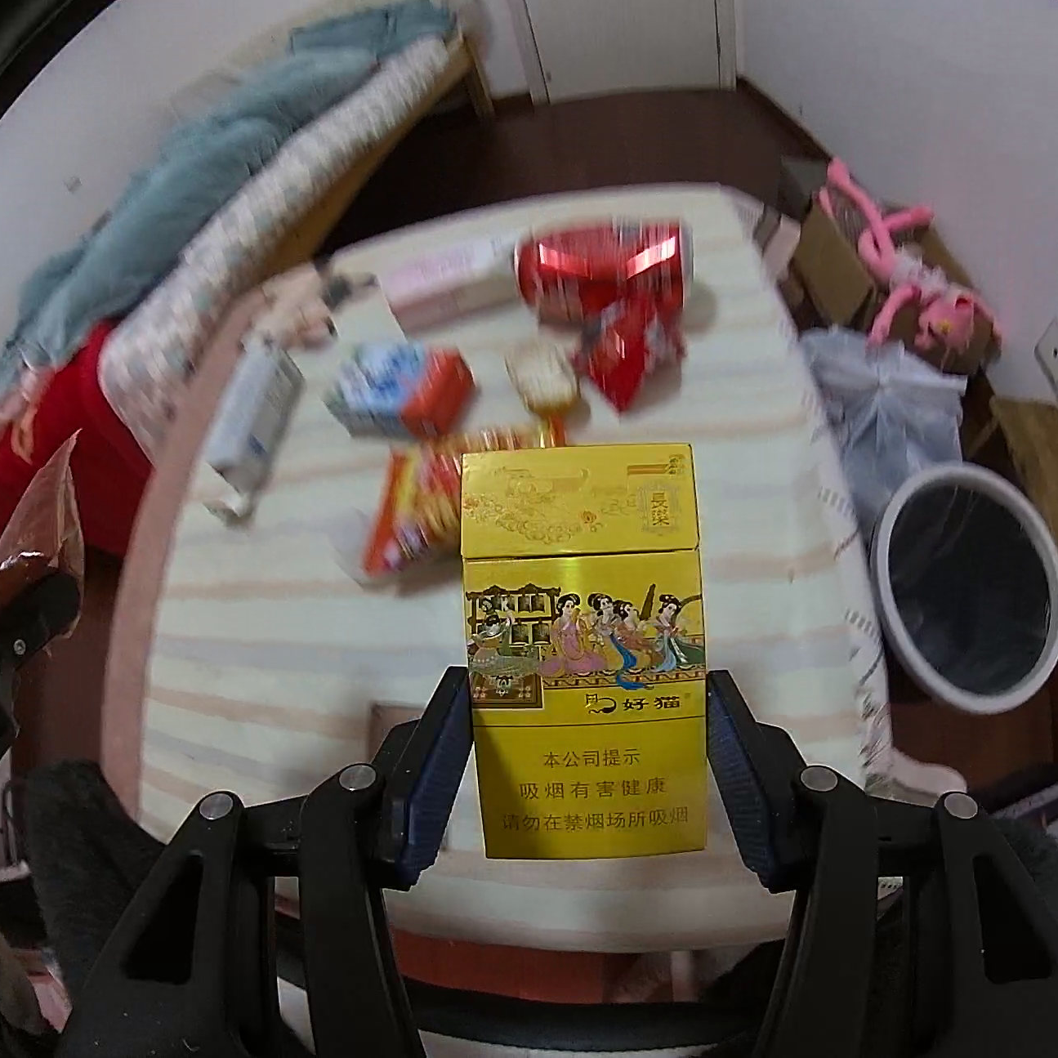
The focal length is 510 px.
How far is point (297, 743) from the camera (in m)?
0.236
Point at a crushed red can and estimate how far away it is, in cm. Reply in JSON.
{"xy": [574, 274], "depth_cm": 27.3}
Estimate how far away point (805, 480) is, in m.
0.249
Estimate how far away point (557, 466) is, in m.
0.118
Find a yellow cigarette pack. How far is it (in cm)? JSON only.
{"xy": [583, 609], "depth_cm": 11.4}
